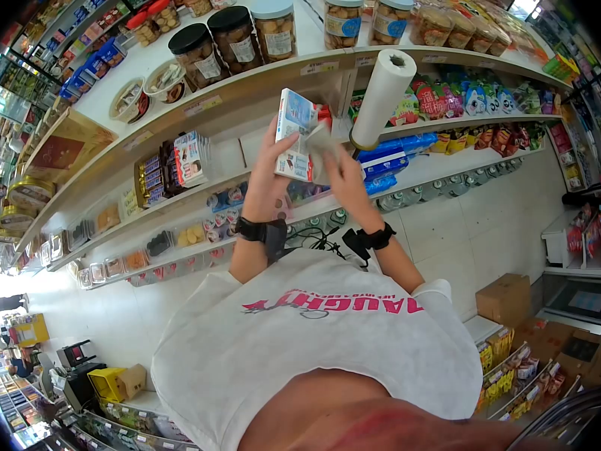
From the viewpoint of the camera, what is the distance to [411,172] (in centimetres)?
116.2

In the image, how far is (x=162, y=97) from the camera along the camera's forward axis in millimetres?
455

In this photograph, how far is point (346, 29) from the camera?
0.39 metres

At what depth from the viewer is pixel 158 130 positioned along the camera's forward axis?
50.3cm

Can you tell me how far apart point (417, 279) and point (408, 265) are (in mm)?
37

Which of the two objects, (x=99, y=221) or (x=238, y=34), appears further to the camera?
(x=99, y=221)

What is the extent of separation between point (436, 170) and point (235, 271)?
1.28 metres

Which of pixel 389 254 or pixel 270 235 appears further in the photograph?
pixel 389 254

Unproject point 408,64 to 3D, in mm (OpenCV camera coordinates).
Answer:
(189, -282, 298)

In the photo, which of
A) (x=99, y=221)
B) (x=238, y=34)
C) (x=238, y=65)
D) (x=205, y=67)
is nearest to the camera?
(x=238, y=34)

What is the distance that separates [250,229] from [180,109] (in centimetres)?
38.7

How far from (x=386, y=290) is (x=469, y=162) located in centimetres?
136.3

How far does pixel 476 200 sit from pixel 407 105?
128.8 centimetres

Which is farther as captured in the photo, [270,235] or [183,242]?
[183,242]

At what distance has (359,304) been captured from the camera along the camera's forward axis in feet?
1.03

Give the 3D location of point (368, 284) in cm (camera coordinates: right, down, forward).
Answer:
(11.9, 10.2, 37.9)

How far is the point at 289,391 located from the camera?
6.41 inches

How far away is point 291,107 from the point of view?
0.36 metres

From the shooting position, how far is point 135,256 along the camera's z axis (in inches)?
43.95

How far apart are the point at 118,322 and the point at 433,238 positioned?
319.3 centimetres

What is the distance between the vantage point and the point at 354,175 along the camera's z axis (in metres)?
0.40

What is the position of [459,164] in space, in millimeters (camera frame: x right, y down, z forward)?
(1006, -390, 1170)

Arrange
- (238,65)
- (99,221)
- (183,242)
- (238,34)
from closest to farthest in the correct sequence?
(238,34), (238,65), (99,221), (183,242)
